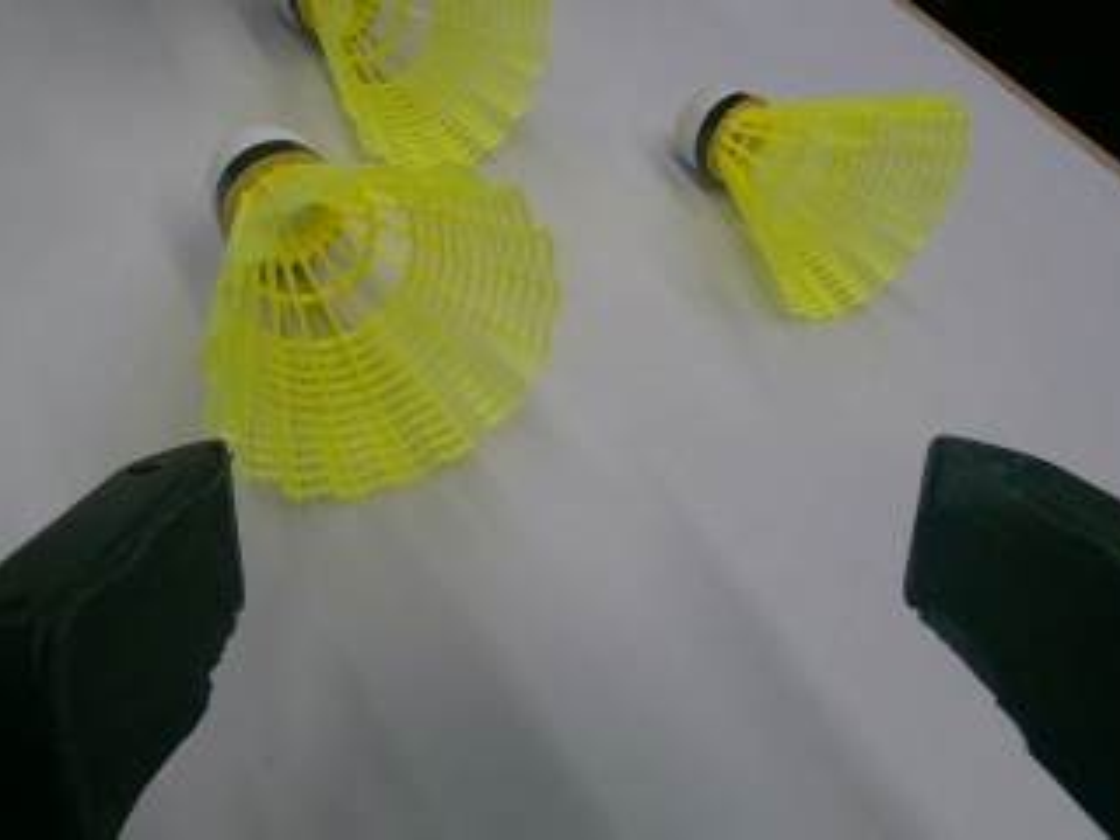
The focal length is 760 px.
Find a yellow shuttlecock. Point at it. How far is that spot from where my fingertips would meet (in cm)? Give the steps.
Where the fingertips would meet: pixel (569, 464), depth: about 11.2 cm
Yellow shuttlecock: pixel (838, 169), depth: about 22.4 cm
Ahead = object depth - fingertip depth = 22.4 - 11.2 = 11.2 cm
Right of the fingertips: about 8.8 cm
Down from the fingertips: about -8.0 cm
Distance = sqrt(ahead^2 + right^2 + down^2) = sqrt(11.2^2 + 8.8^2 + (-8.0)^2) = 16.3 cm
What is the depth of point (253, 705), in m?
0.12
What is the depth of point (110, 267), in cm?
15.9
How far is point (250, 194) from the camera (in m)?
0.15
